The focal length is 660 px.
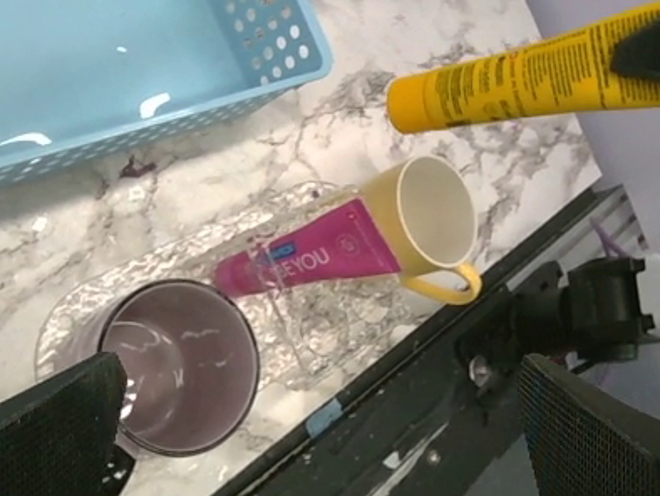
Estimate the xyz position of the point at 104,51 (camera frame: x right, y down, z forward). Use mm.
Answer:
(-149, -130, 445)

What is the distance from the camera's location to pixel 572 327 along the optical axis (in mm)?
574

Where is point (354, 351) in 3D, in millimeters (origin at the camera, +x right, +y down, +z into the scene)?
(19, 82, 516)

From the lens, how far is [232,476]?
0.43 meters

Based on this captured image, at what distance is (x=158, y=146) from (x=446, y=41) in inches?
14.38

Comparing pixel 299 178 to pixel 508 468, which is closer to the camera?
pixel 299 178

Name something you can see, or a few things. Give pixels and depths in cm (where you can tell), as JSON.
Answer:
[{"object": "pale yellow mug", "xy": [424, 220], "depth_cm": 50.6}, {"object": "light-blue mesh basket", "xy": [293, 44]}, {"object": "pink toothpaste", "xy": [319, 253], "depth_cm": 36.9}, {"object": "clear tray", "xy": [76, 325]}, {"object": "purple mug", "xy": [180, 366], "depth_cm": 40.7}, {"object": "yellow toothpaste", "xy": [528, 74], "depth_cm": 28.5}]

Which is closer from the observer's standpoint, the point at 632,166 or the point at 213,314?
the point at 213,314

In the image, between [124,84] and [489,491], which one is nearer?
[124,84]

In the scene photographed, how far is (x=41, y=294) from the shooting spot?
15.09 inches

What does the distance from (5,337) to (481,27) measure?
592mm

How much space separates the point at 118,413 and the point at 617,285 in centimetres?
48.0

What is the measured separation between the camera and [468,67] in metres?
0.30

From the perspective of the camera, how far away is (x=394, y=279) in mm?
562

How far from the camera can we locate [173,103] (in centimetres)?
46.6

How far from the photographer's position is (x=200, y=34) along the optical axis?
49.5 centimetres

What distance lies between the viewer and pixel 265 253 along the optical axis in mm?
389

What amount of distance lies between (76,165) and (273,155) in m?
0.15
